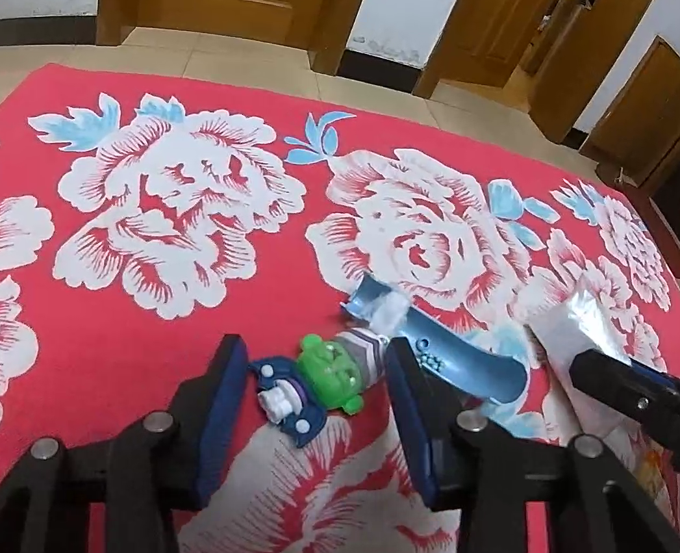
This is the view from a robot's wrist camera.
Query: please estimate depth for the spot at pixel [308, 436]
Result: Approx. 11.3 cm.
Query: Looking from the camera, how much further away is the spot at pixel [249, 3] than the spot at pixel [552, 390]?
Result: Approx. 114.0 cm.
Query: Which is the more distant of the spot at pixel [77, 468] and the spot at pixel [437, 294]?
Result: The spot at pixel [437, 294].
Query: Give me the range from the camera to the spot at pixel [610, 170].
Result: Approx. 185.3 cm.
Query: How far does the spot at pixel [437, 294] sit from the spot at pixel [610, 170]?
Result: Approx. 234.2 cm.
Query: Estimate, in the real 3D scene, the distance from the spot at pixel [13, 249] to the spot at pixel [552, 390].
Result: Approx. 23.7 cm.
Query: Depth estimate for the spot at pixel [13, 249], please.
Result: Approx. 11.6 cm.
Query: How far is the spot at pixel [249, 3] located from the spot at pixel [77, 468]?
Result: Approx. 170.5 cm.
